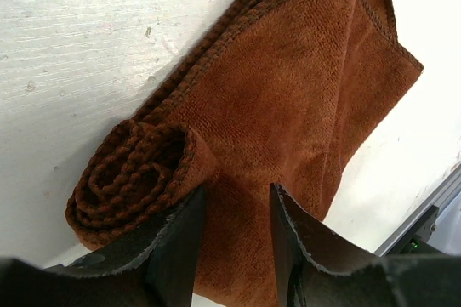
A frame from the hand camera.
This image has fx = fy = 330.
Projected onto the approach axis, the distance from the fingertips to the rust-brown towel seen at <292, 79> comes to 4.7 centimeters.
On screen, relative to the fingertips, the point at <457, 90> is higher.
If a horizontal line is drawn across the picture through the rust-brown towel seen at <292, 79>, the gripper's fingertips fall below it.
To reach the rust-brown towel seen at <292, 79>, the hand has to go right.
